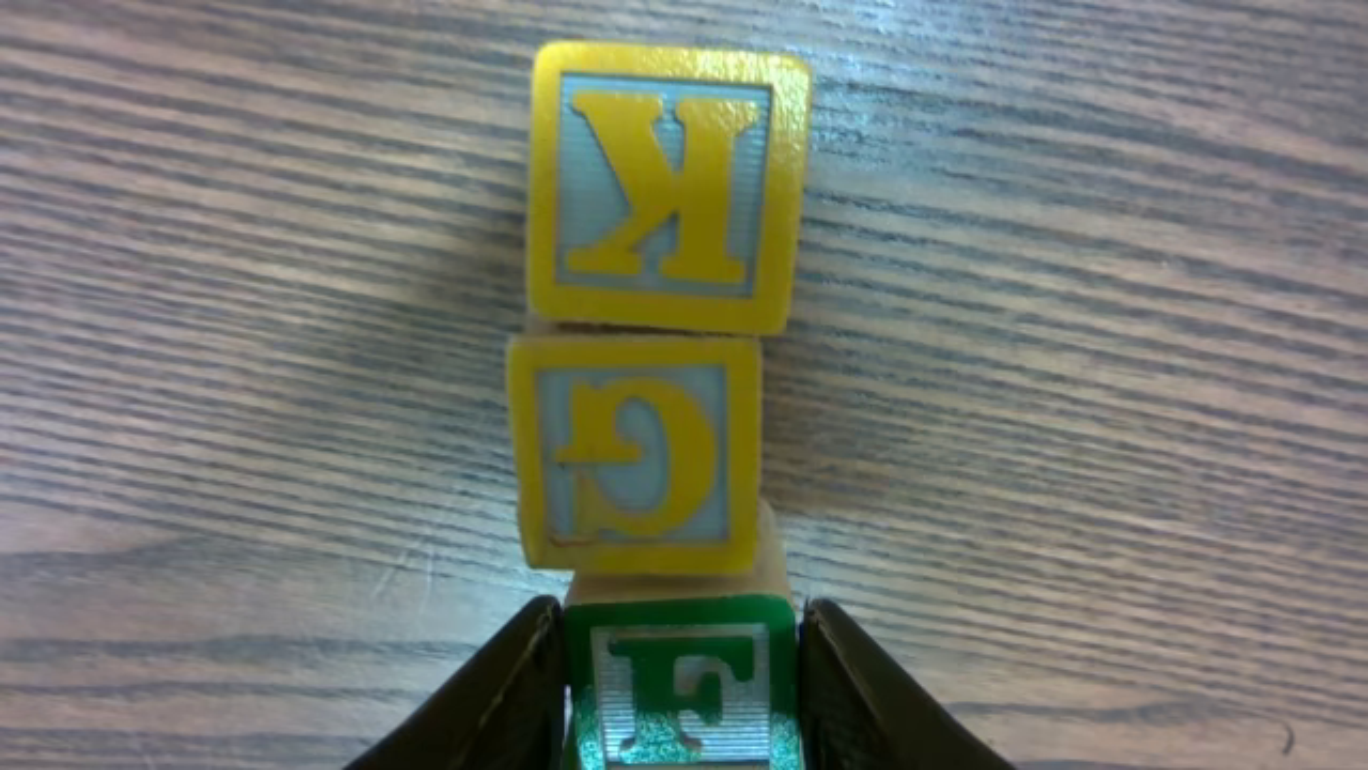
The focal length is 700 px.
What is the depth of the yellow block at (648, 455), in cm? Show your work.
Real size ≈ 2.9 cm
Opposite edges: (516, 455), (757, 455)
Size in pixels = 757 - 516 = 241 px
Distance = focal length × real size / size in pixels = 700 × 2.9 / 241 = 8.4 cm
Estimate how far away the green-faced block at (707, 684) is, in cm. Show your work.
Real size ≈ 2.7 cm
Opposite edges: (574, 691), (794, 681)
Size in pixels = √((794 - 574)² + (691 - 681)²) = 220 px
Distance = focal length × real size / size in pixels = 700 × 2.7 / 220 = 8.6 cm
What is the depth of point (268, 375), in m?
0.114
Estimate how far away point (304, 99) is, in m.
0.104
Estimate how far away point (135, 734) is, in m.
0.133
